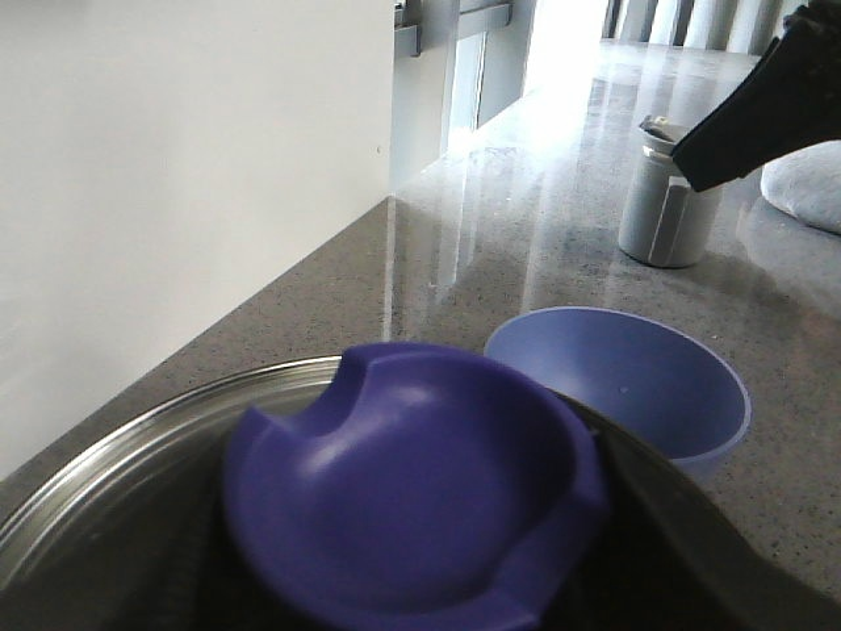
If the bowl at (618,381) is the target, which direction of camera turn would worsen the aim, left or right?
left
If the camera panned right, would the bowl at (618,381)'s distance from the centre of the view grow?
no
